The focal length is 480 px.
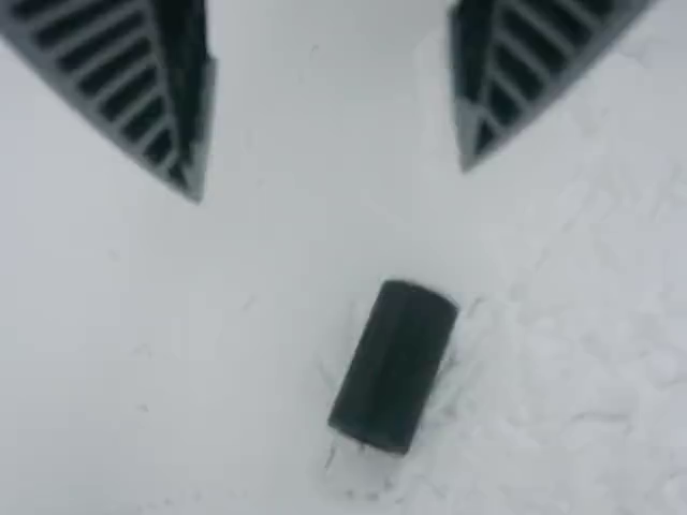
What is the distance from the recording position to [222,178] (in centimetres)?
22.0

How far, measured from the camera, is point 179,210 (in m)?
0.225

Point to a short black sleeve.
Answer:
[392,366]
